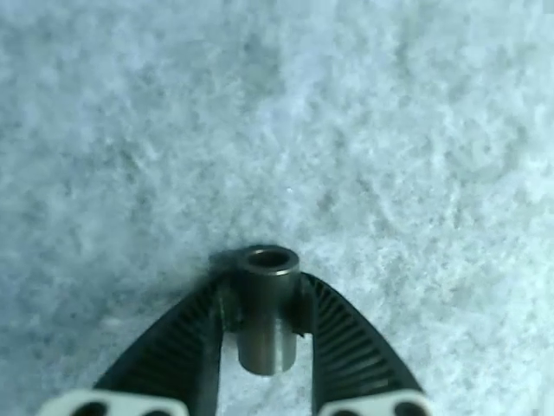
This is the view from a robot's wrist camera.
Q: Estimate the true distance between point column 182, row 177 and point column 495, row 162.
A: 10.0 centimetres.
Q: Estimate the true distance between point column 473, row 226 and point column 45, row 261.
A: 13.1 centimetres.
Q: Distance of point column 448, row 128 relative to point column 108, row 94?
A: 9.7 centimetres.
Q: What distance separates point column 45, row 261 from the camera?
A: 10.3 centimetres.
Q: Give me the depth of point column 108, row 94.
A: 9.6 centimetres.
